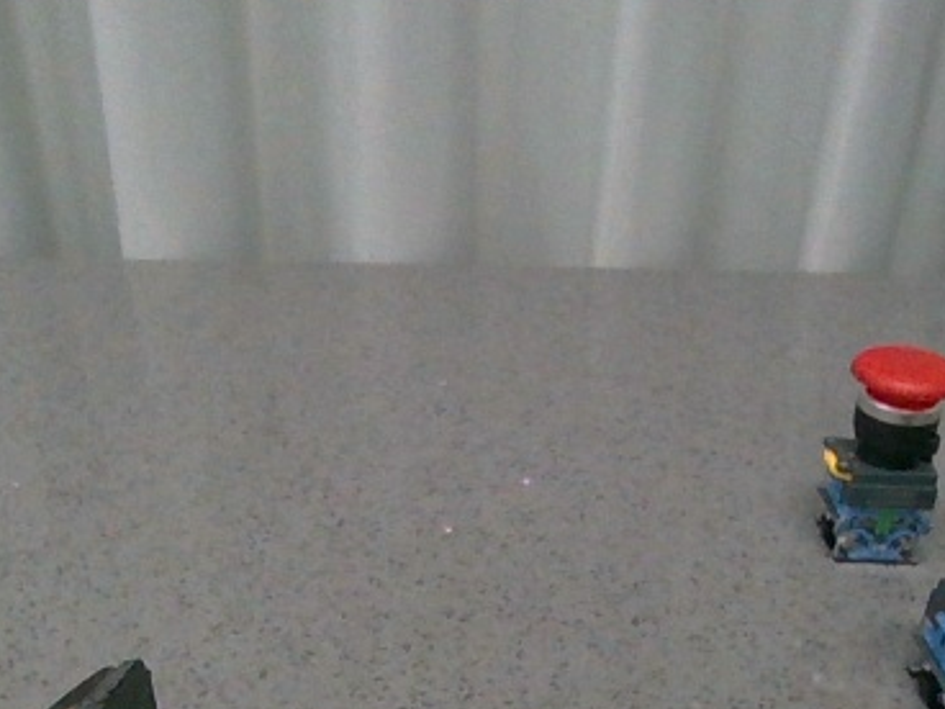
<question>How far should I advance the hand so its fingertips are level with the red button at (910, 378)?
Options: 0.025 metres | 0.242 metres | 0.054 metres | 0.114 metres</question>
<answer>0.242 metres</answer>
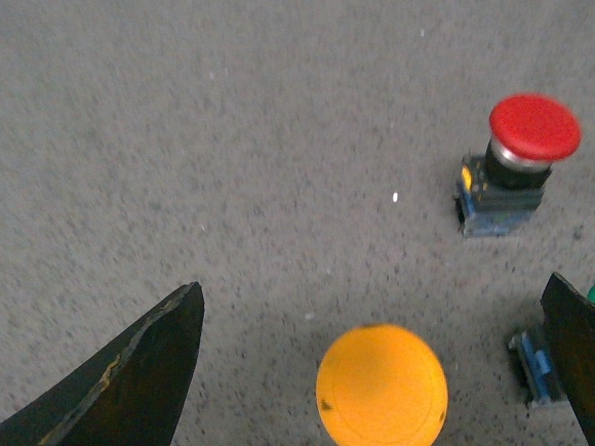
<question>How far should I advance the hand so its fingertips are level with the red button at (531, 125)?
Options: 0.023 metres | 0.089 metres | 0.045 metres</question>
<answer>0.089 metres</answer>
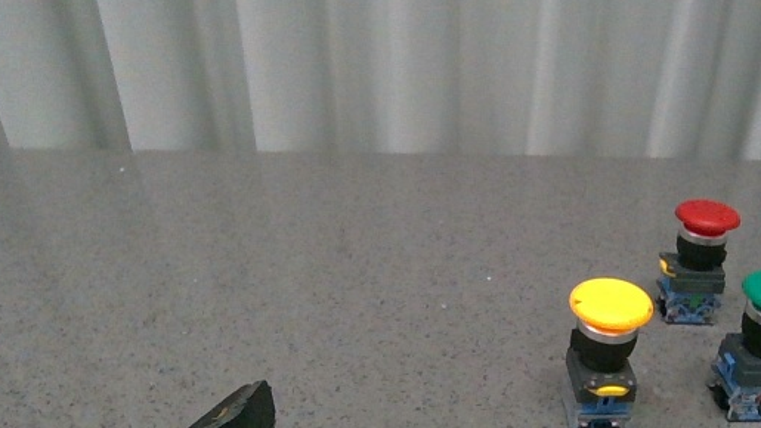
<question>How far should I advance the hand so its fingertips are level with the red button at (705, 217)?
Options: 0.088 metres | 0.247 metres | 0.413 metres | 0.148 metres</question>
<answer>0.247 metres</answer>
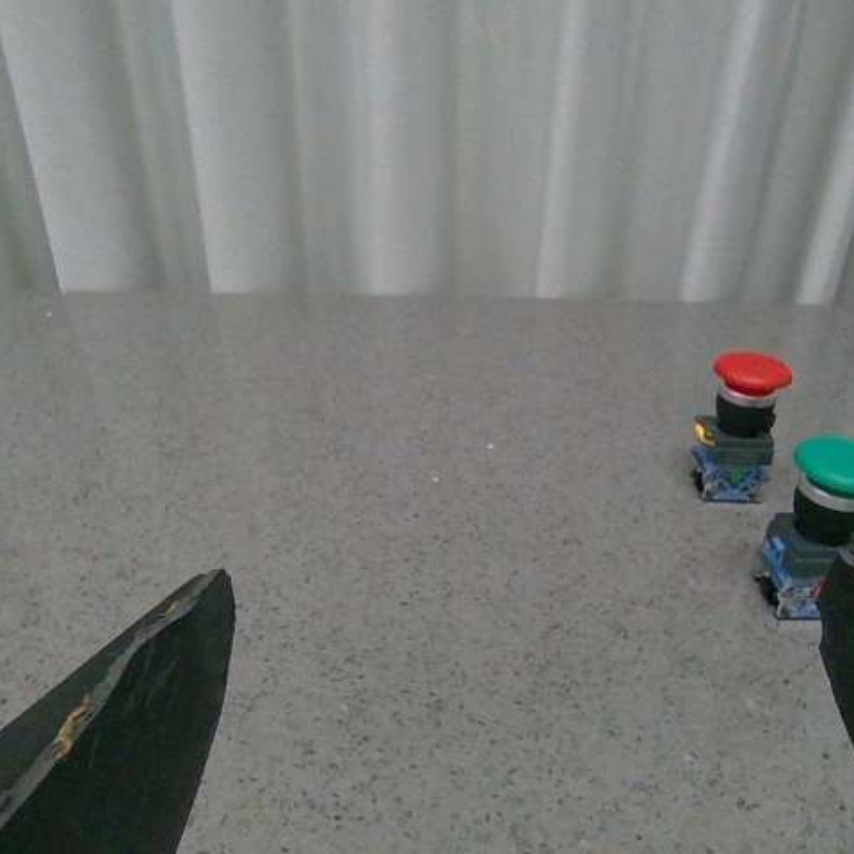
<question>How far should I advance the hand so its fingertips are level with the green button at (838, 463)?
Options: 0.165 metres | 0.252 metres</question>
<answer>0.165 metres</answer>
